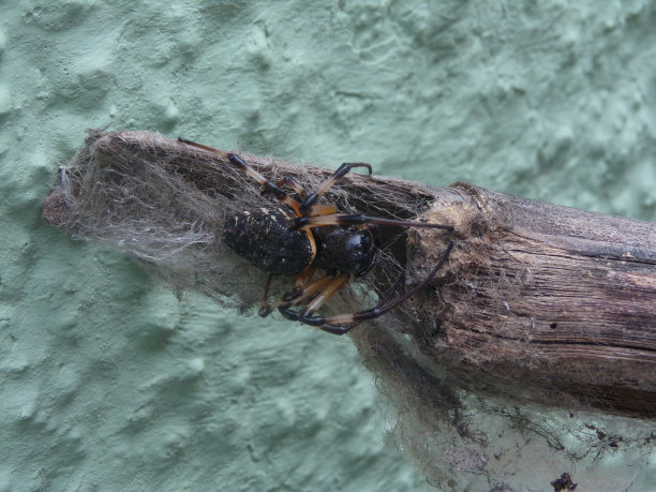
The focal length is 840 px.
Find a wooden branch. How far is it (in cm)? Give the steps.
Position in the image: (489, 286)
Endpoints: (90, 136), (652, 342)
Size in pixels = √((652 - 90)² + (342 - 136)²) = 599 px
Actual size ≈ 8.7 cm
Depth = focal length · actual size / size in pixels = 840 · 8.7 / 599 = 12.2 cm
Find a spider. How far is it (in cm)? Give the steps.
Position in the image: (313, 247)
Endpoints: (178, 139), (401, 302)
Size in pixels = √((401 - 178)² + (302 - 139)²) = 276 px
Actual size ≈ 4.6 cm
Depth = focal length · actual size / size in pixels = 840 · 4.6 / 276 = 14.0 cm
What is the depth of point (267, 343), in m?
0.17
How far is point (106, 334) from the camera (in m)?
0.15
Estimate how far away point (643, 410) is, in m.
0.12
